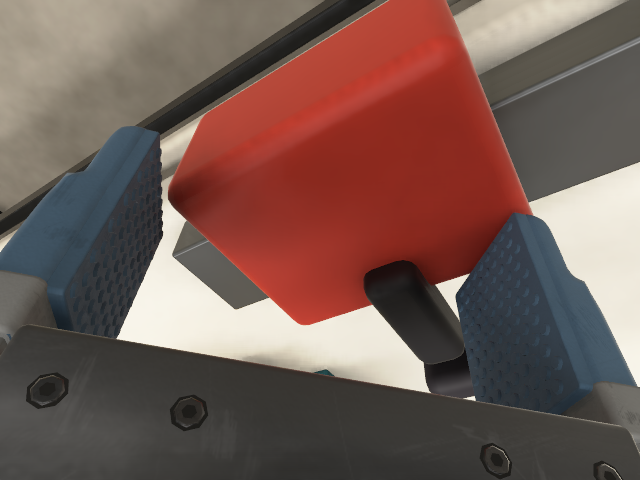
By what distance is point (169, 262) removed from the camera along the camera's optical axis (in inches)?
10.33

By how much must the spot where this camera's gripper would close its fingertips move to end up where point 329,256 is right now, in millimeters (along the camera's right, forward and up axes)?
(1, 9, -10)

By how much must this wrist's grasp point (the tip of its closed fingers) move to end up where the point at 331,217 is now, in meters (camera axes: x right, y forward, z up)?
(0.001, -0.002, 0.002)

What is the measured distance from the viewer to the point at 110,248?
9.4 cm

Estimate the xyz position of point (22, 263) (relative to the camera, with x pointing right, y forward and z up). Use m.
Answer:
(-0.050, 0.077, -0.004)

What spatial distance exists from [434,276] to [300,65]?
77mm

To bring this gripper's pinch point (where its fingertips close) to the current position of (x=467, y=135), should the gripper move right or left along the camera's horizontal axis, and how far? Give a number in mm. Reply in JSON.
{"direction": "right", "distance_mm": 33}

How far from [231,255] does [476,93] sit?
0.084 metres

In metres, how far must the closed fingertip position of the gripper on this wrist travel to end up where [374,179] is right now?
0.021

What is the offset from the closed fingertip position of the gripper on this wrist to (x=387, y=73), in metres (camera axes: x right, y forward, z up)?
(0.013, -0.030, 0.033)

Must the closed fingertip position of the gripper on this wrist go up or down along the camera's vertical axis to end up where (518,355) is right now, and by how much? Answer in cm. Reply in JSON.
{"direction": "down", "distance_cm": 3.2}

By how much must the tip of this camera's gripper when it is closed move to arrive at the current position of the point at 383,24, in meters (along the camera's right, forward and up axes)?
(0.014, -0.012, 0.052)

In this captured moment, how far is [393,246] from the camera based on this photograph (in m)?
0.136

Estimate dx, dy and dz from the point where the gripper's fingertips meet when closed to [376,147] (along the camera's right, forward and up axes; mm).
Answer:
(12, -19, 18)

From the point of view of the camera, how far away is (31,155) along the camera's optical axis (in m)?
1.184

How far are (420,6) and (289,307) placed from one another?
101 millimetres

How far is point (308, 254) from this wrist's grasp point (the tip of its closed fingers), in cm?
1.4

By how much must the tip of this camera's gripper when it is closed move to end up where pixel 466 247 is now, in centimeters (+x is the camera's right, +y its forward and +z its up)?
(4.1, 0.3, -0.7)

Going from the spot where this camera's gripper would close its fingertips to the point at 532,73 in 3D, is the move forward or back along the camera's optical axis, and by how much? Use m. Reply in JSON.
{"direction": "forward", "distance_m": 0.024}

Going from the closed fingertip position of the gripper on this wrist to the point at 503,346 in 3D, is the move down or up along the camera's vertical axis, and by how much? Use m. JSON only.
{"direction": "down", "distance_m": 0.031}
